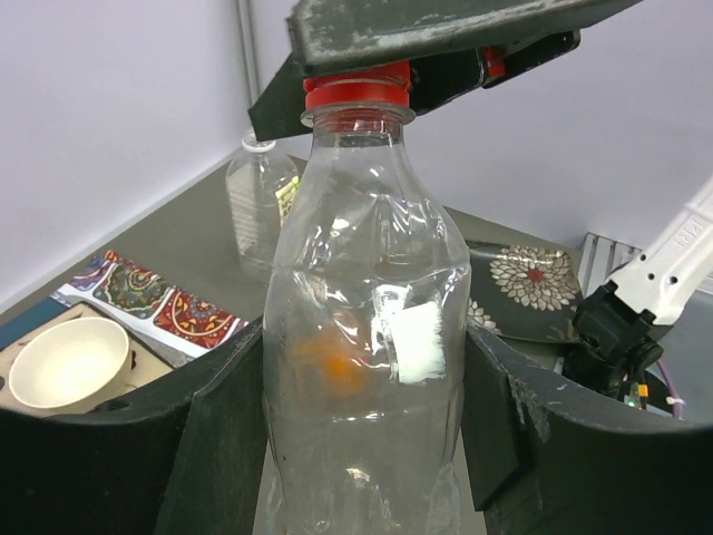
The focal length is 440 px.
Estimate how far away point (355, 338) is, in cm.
10.0
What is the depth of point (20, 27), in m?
0.54
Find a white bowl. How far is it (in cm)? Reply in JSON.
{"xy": [75, 367], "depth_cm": 50.4}
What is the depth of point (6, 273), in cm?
62.7
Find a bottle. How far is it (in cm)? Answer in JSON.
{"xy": [368, 303], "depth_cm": 10.1}
